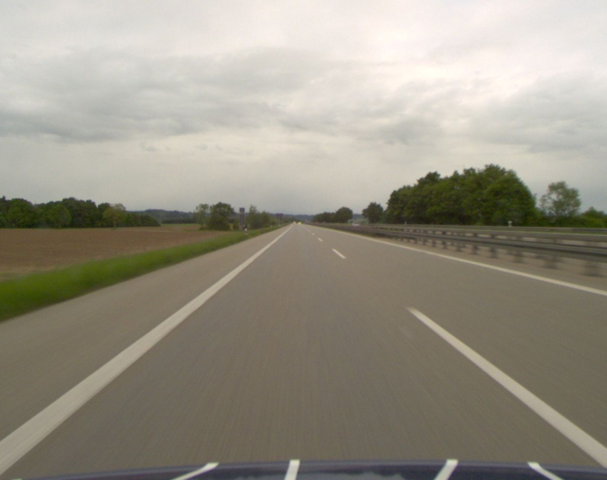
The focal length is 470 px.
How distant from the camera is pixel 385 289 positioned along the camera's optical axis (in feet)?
36.9

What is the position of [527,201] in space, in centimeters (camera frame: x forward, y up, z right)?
(6144, 507, 2934)

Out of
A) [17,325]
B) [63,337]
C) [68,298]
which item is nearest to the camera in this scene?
[63,337]

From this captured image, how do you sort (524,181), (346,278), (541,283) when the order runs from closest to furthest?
(541,283) → (346,278) → (524,181)

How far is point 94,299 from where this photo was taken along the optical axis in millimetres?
10953

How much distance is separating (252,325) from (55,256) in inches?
1949

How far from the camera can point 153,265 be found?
16814mm

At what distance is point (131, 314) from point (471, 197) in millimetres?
69966

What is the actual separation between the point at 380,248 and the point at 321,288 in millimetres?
14533

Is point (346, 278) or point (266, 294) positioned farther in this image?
point (346, 278)

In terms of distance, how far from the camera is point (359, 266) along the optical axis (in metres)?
16.8

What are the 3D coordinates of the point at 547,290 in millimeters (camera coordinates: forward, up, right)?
(10443, -1102, 5408)

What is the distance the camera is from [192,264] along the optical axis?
19.3m

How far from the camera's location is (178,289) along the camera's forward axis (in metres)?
12.1

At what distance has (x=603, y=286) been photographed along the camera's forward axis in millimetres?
11125

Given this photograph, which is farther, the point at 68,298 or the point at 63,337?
the point at 68,298

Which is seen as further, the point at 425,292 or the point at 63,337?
the point at 425,292

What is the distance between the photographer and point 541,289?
10.5 metres

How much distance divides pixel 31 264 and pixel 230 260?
28.9 metres

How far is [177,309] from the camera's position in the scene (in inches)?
361

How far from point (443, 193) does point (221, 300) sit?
2958 inches

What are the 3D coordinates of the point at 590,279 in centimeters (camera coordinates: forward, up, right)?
(1261, -104, 768)

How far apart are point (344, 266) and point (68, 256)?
1638 inches
